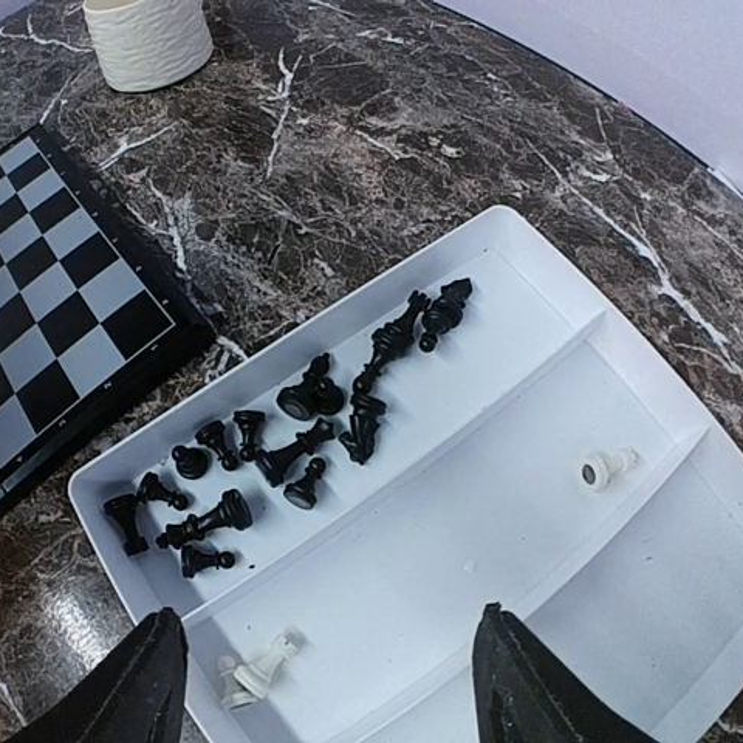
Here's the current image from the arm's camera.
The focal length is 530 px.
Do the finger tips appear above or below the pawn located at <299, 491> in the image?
below
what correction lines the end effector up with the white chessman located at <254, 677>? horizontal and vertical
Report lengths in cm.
left by 3.2 centimeters, down by 11.8 centimeters
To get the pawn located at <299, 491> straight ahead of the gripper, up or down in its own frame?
down
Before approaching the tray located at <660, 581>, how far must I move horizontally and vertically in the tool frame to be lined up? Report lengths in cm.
right by 16.2 centimeters, down by 9.6 centimeters
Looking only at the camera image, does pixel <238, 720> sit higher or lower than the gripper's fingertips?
lower
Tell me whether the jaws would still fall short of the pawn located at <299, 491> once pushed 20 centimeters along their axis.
no
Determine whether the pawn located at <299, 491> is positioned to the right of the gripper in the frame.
no
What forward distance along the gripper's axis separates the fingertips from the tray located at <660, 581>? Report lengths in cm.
around 8.5 centimeters
